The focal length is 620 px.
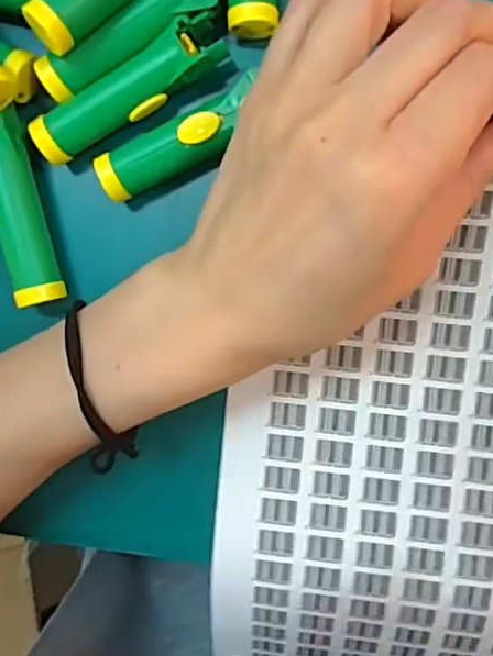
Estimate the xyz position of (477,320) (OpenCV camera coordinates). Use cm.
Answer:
(8.7, -0.3, 23.2)

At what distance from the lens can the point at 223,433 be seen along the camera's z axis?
0.832 feet

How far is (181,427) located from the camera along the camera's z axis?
251mm

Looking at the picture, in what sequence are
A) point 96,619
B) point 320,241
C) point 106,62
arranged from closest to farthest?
point 320,241 → point 106,62 → point 96,619

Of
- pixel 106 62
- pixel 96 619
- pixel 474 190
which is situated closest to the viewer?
pixel 474 190

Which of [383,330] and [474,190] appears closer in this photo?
[474,190]

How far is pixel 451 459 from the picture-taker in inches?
9.58

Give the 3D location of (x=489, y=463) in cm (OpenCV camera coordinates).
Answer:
(9.5, 5.2, 24.1)

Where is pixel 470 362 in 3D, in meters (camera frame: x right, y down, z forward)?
(0.086, 0.013, 0.236)

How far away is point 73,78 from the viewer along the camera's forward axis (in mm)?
234

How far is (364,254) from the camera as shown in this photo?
0.556 ft

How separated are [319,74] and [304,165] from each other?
0.089 ft

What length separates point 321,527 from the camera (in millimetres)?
251

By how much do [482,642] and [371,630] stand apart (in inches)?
1.76

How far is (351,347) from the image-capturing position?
0.244 m

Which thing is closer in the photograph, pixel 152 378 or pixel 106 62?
pixel 152 378

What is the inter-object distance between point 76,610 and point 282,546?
0.477 feet

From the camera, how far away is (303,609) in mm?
261

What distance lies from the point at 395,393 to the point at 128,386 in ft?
0.347

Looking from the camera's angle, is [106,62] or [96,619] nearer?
[106,62]

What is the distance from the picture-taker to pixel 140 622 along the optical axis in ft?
1.149

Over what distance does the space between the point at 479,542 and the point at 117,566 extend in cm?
22.9

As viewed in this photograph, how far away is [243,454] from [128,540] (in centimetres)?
6.4
